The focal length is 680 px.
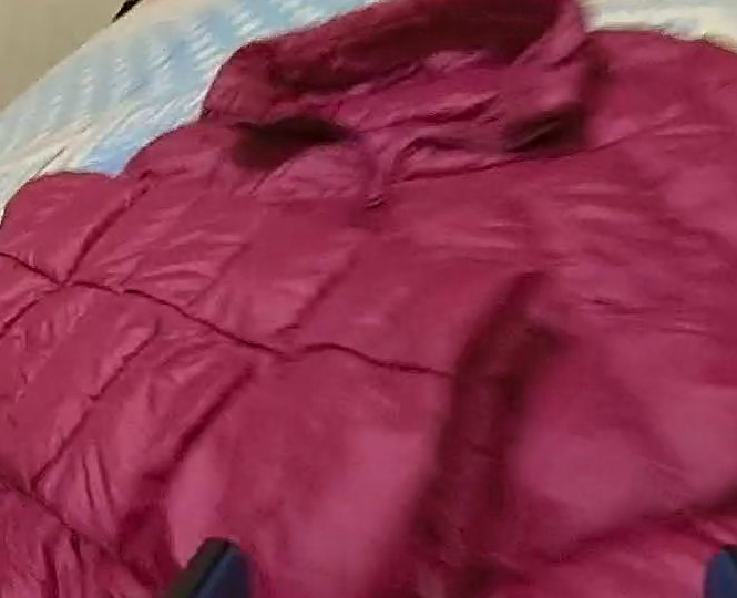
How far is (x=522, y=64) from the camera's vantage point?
1.040ft

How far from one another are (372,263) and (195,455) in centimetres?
8.0

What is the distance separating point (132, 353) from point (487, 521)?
4.99 inches

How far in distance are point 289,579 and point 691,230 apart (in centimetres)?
16.6

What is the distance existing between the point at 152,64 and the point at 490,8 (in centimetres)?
56.8

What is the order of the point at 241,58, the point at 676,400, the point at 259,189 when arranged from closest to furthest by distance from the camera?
1. the point at 676,400
2. the point at 259,189
3. the point at 241,58

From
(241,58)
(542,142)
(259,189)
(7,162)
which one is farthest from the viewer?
(7,162)

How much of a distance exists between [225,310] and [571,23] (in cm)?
21.3

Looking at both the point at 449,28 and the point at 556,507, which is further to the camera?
the point at 449,28

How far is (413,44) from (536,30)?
0.076 m

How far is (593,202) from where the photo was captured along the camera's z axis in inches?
9.29

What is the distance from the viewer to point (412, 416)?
0.167 meters

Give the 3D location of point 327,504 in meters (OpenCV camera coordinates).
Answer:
(-0.011, 0.050, 0.162)

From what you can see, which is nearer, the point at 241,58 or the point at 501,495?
the point at 501,495

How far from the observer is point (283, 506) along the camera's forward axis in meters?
0.166

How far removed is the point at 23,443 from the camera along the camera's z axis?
21.7 cm

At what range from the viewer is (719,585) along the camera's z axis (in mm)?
91

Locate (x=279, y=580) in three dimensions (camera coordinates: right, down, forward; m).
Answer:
(-0.023, 0.069, 0.159)

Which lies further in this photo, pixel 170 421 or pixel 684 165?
pixel 684 165

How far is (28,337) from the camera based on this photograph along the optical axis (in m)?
0.251

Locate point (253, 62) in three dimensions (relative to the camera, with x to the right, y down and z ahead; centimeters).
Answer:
(-7.3, -14.4, 39.7)

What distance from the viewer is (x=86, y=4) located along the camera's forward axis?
1.976 metres

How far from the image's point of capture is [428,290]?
0.645 feet
